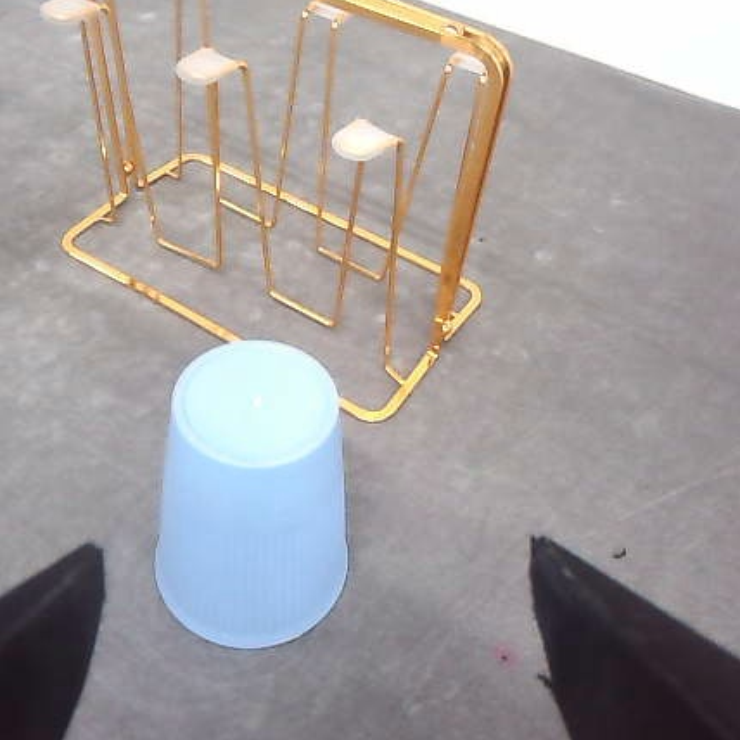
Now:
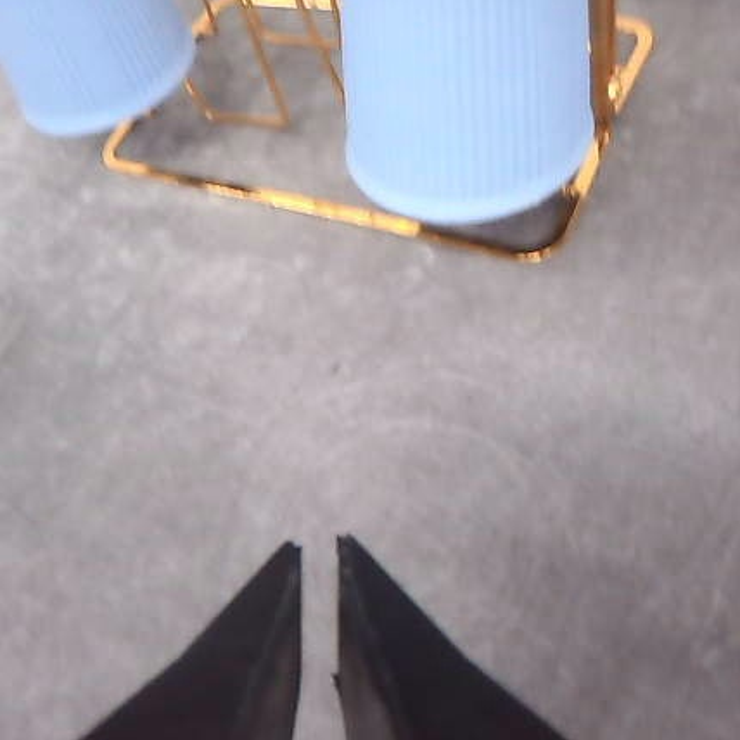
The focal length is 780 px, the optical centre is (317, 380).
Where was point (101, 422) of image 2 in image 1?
[11, 447]
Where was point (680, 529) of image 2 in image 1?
[416, 624]
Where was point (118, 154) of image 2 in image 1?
[75, 243]
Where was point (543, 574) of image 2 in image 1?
[322, 635]
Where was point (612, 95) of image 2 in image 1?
[445, 328]
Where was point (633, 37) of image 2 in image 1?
[469, 293]
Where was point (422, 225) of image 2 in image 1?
hidden
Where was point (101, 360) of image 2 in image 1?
[22, 399]
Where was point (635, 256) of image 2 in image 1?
[433, 439]
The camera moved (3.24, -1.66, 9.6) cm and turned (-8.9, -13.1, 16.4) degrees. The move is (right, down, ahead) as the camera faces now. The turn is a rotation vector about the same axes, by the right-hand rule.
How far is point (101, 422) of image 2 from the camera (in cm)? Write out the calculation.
In image 1: (11, 447)
Lens distortion: small
With the camera's turn undone = (11, 447) rotated by (8.9, 13.1, -16.4) degrees = (215, 380)
Disparity in x = 215 - 101 = 114 px
Pixels from centre = 215 - 317 = -102 px
Depth = (focal length * move right - pixels from centre * move ahead) / disparity = (780 * 3.24 - (-102) * 9.6) / 114 = (2527.2 - (-979.2)) / 114 = 3506.4 / 114 = 30.8 cm
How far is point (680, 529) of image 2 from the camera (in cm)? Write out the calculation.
In image 1: (416, 624)
Lens distortion: small
With the camera's turn undone = (416, 624) rotated by (8.9, 13.1, -16.4) degrees = (649, 444)
Disparity in y = 444 - 529 = -85 px
Pixels from centre = 444 - 380 = 64 px
Depth = (focal length * move down - pixels from centre * move ahead) / disparity = (780 * (-1.66) - 64 * 9.6) / (-85) = (-1294.8 - 614.4) / (-85) = -1909.2 / (-85) = 22.5 cm
